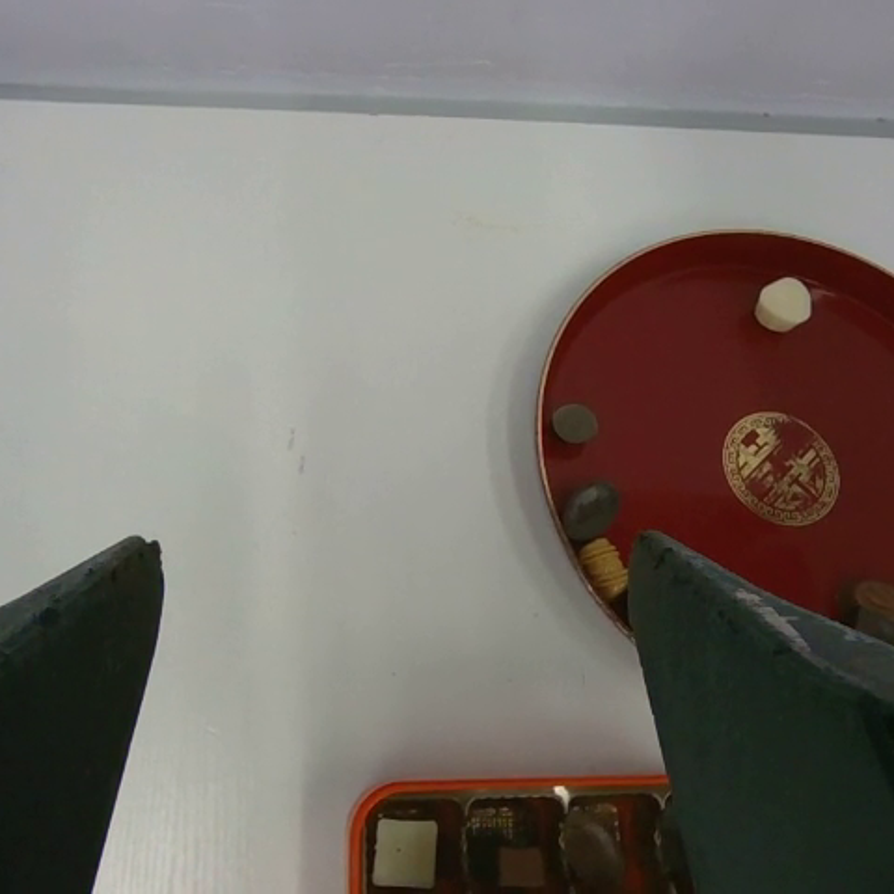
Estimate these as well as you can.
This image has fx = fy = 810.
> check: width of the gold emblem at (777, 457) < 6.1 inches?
Yes.
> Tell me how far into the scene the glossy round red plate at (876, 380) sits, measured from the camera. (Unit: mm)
The glossy round red plate at (876, 380) sits about 493 millimeters away.
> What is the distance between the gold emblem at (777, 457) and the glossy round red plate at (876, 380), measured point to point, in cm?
It's about 9.2 centimeters.
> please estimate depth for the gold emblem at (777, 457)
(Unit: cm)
46.5 centimeters or so.
